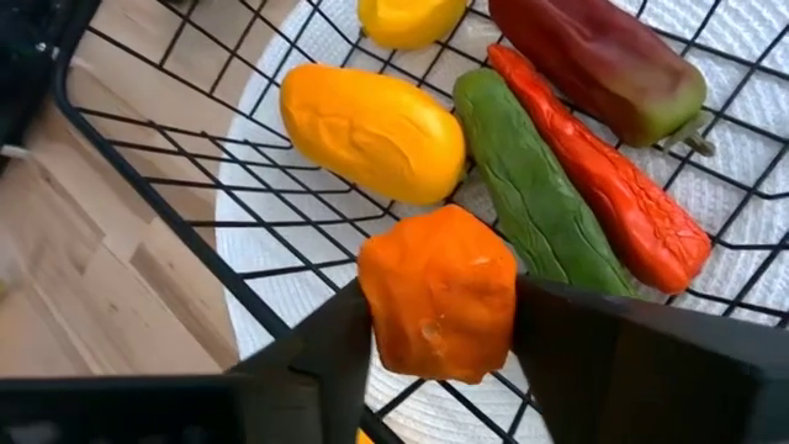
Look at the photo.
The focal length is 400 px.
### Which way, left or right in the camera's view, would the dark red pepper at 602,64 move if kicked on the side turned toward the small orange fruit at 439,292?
Right.

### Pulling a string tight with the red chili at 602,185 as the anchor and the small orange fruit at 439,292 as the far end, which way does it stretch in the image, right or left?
Left.

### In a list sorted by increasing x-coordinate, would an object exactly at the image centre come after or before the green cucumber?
Before.

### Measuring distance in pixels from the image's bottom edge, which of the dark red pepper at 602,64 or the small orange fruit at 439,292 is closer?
The small orange fruit.

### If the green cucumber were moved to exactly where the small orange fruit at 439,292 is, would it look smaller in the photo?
No.

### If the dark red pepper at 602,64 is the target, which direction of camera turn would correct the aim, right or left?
Right.

